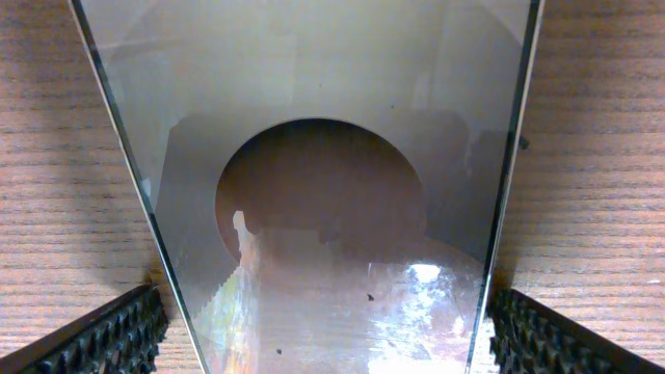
> What depth does the camera see the surface at (578, 106) at?
2.8 inches from the camera.
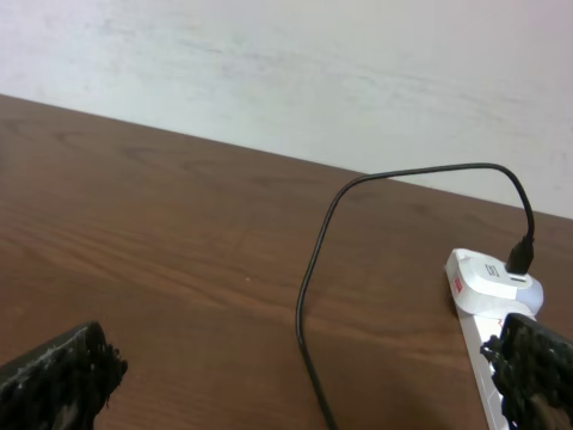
> What depth does the camera see the surface at (405, 153) at?
23.2 inches from the camera.
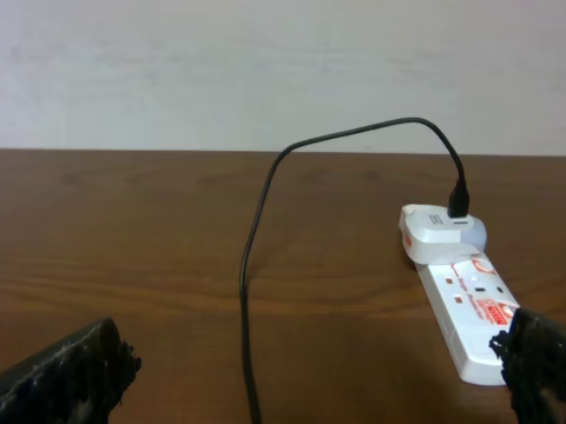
> What depth does the camera see the surface at (212, 198) at?
19.5 inches from the camera.
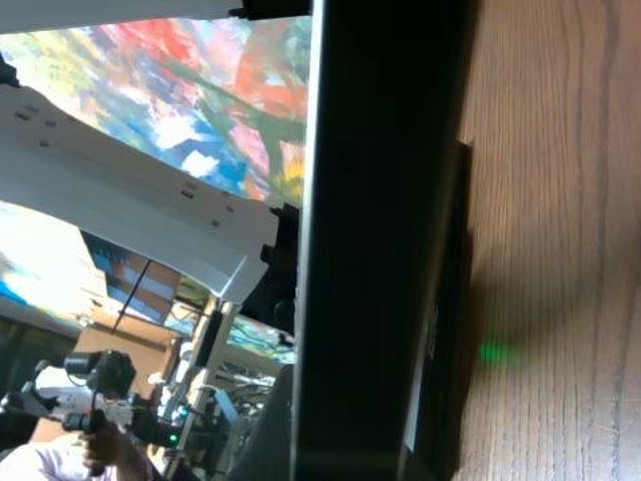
> What depth does the camera see the surface at (164, 209) at?
10.6 inches from the camera.
